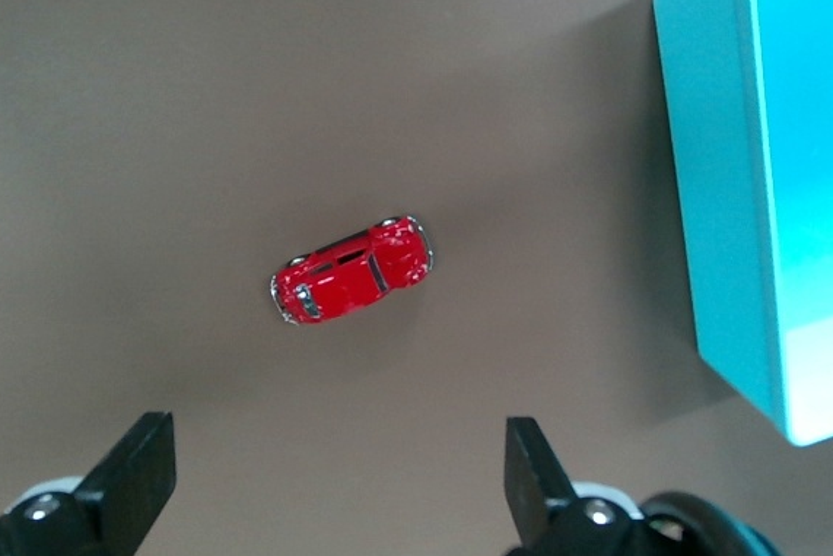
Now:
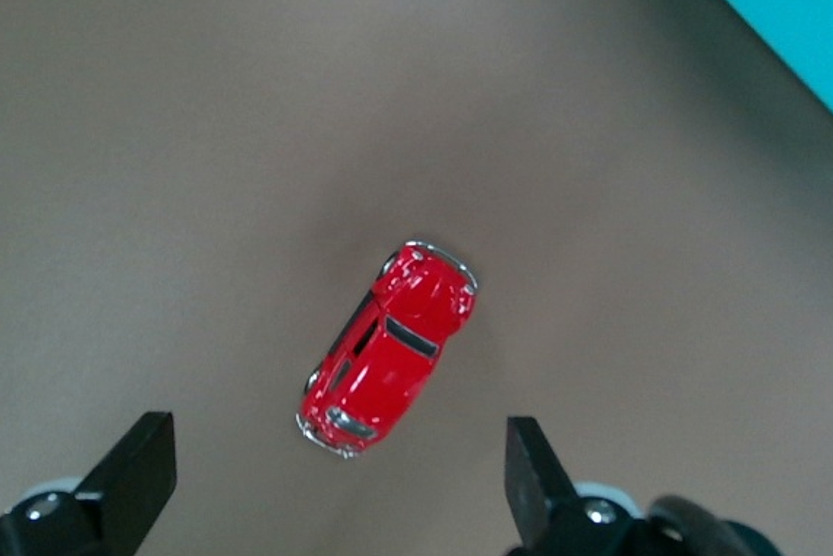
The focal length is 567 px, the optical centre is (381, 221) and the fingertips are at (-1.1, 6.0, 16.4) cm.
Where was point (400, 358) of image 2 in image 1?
[360, 282]
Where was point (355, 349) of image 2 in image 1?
[340, 259]
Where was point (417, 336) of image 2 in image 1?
[381, 275]
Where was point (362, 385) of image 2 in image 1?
[327, 284]
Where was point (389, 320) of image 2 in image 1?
[371, 255]
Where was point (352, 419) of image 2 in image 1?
[309, 299]
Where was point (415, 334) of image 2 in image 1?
[380, 273]
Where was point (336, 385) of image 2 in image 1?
[312, 274]
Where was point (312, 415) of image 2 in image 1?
[284, 282]
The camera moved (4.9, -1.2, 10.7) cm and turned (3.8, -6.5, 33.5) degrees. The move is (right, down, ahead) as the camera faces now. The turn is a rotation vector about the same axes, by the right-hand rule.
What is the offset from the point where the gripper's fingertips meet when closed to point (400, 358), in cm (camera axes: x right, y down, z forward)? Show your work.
Same point in image 1: (360, 282)
Lens distortion: small
With the camera's turn undone = (360, 282) rotated by (-3.8, 6.5, -33.5) degrees = (470, 302)
Disparity in x = 470 - 400 = 70 px
Pixels from centre = 470 - 381 = 89 px
Depth = (focal length · move right - pixels from centre · move ahead) / disparity = (567 · 4.9 - 89 · 10.7) / 70 = (2778.3 - 952.3) / 70 = 1826 / 70 = 26.1 cm
Right of the camera = (x - centre x) · depth / focal length = (400 - 381) · 26.1 / 567 = 0.9 cm
Down from the camera = (y - centre y) · depth / focal length = (358 - 221) · 26.1 / 567 = 6.3 cm
Offset = (right, down, depth) - fingertips = (0.9, 6.3, 26.1) - (-1.1, 6.0, 16.4) = (2.0, 0.3, 9.7) cm
Between the fingers? no
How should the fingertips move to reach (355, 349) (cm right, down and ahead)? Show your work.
Same point in image 1: (340, 259)
Lens distortion: small
With the camera's turn undone = (340, 259) rotated by (-3.8, 6.5, -33.5) degrees = (440, 293)
Disparity in x = 440 - 355 = 85 px
Pixels from centre = 440 - 381 = 59 px
Depth = (focal length · move right - pixels from centre · move ahead) / disparity = (567 · 4.9 - 59 · 10.7) / 85 = (2778.3 - 631.3) / 85 = 2147 / 85 = 25.3 cm
Right of the camera = (x - centre x) · depth / focal length = (355 - 381) · 25.3 / 567 = -1.2 cm
Down from the camera = (y - centre y) · depth / focal length = (349 - 221) · 25.3 / 567 = 5.7 cm
Offset = (right, down, depth) - fingertips = (-1.2, 5.7, 25.3) - (-1.1, 6.0, 16.4) = (-0.1, -0.3, 8.9) cm
Between the fingers? no
